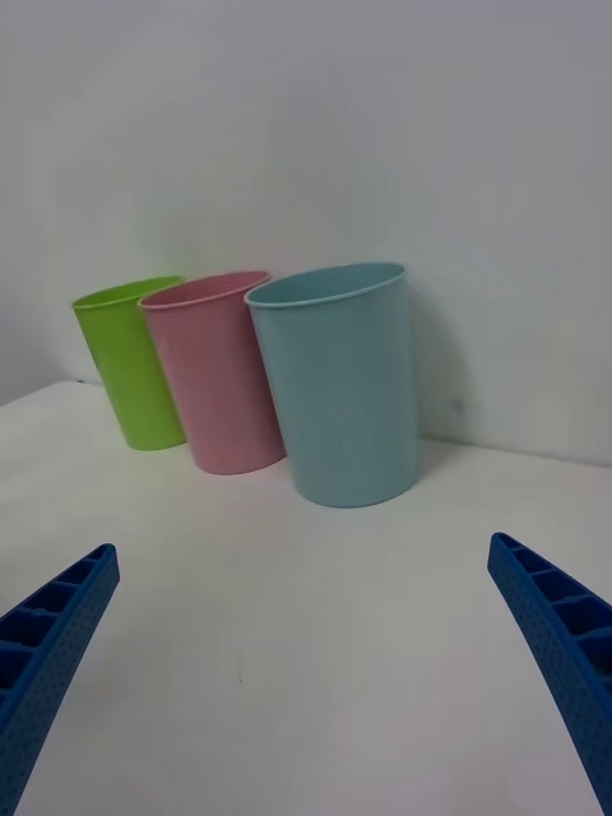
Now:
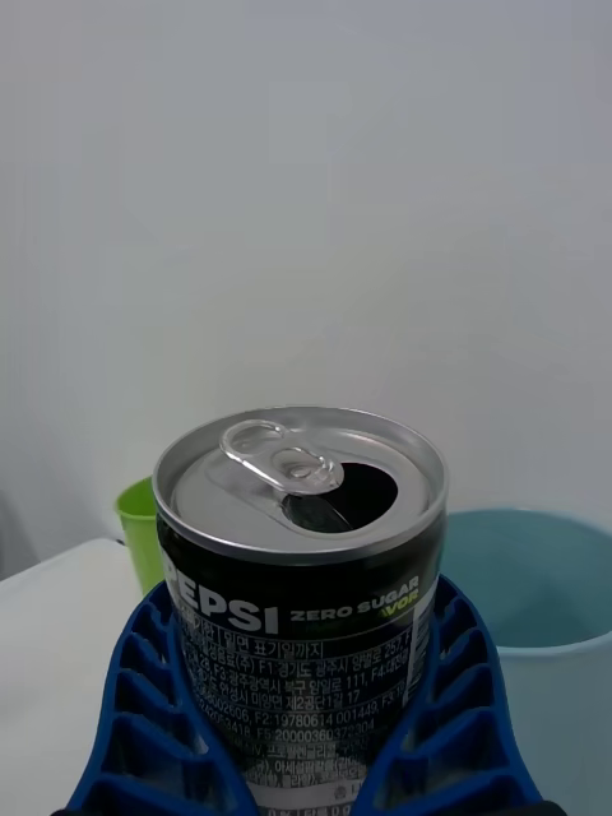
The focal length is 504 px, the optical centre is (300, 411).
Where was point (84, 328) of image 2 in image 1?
[24, 179]
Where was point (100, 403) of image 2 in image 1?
[48, 251]
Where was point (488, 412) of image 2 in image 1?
[335, 196]
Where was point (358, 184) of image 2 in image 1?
[233, 16]
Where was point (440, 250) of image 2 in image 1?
[294, 69]
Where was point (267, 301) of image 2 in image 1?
[176, 129]
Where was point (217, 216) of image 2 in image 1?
[128, 54]
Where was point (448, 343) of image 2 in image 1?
[305, 146]
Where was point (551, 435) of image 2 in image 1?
[373, 206]
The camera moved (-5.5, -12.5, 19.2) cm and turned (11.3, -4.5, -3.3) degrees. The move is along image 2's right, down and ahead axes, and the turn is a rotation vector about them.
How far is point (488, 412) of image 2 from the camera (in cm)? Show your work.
Same point in image 1: (335, 196)
Lens distortion: small
With the camera's turn undone = (335, 196) rotated by (-11.3, 4.5, 3.3) degrees = (381, 308)
Disparity in x = 381 − 488 = -107 px
Pixels from centre = 381 − 300 = 81 px
Depth = (focal length × move right − pixels from centre × move ahead) ÷ disparity = (504 × (-5.5) − 81 × 19.2) ÷ (-107) = (-2772 − 1555.2) ÷ (-107) = -4327.2 ÷ (-107) = 40.4 cm
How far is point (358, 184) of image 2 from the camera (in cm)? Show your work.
Same point in image 1: (233, 16)
Lens distortion: too large to triangulate
Estimated depth ≈ 42.6 cm
